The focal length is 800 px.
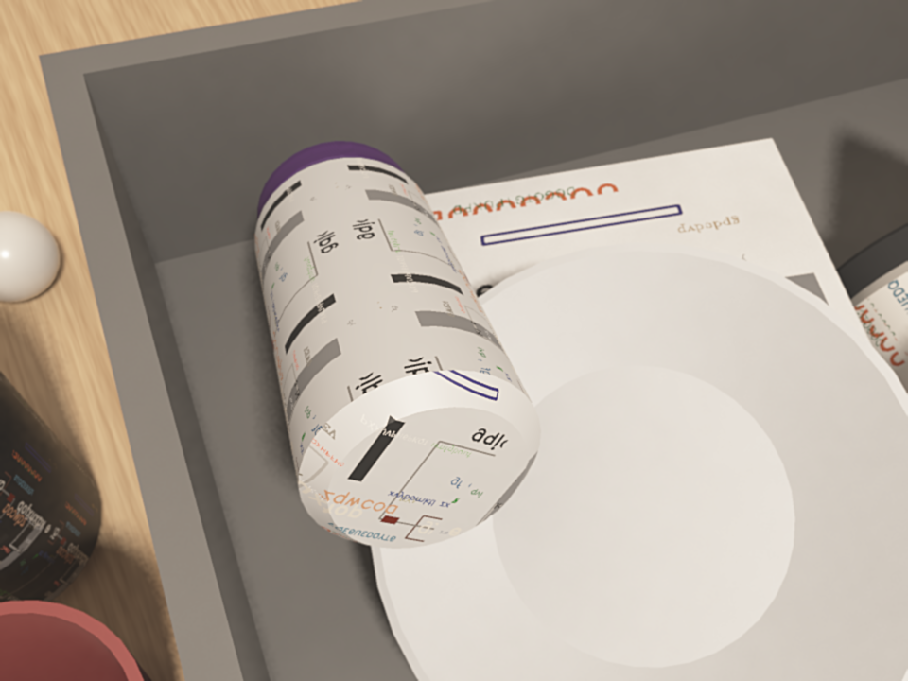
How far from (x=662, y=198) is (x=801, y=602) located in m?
0.18

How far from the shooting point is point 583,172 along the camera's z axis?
1.203 ft

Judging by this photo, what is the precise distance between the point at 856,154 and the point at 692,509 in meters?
0.31

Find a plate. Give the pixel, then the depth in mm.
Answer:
[676, 488], 261 mm

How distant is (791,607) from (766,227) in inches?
6.30

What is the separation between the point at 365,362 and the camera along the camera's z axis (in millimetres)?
188

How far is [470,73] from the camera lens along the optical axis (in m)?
0.35

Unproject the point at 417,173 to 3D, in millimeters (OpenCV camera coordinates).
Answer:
(-18, -83, 396)

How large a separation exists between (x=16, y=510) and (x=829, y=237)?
0.40 metres

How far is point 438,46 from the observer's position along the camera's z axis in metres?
0.33

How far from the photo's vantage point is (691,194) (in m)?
0.35

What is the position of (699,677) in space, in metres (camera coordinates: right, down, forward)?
(0.075, 0.104, 0.245)

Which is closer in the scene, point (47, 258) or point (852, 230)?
point (47, 258)

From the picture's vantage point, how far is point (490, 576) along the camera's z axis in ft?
0.88

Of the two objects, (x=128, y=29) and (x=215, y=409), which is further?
(x=128, y=29)

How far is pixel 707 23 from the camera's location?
38.3cm

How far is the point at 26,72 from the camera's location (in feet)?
1.41

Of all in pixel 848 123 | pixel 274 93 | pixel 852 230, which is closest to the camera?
pixel 274 93
